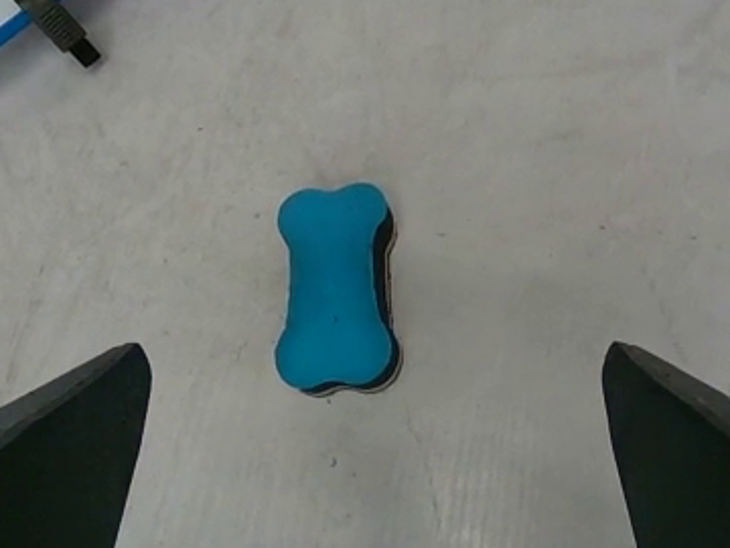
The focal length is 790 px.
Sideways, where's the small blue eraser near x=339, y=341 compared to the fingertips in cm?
left by 1.2

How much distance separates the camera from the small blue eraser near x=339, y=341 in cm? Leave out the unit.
26.0

